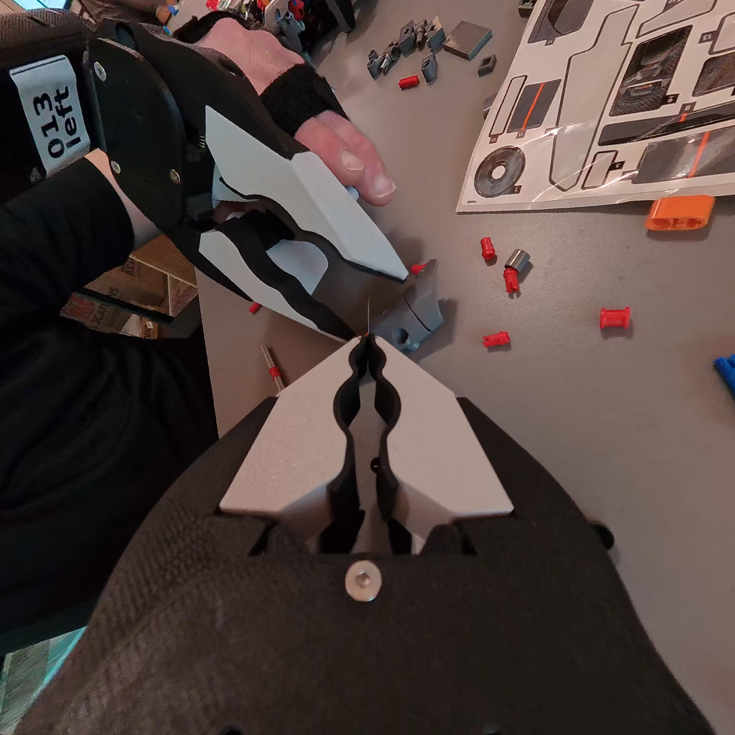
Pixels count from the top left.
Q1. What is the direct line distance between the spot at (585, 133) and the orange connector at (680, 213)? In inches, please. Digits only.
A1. 2.2

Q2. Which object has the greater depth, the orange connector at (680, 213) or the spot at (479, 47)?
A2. spot at (479, 47)

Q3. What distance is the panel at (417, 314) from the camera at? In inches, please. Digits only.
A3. 5.8

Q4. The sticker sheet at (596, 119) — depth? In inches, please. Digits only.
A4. 5.1

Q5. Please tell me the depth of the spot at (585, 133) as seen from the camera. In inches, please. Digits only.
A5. 5.1

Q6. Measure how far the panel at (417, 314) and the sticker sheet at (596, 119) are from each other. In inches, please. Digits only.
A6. 4.2

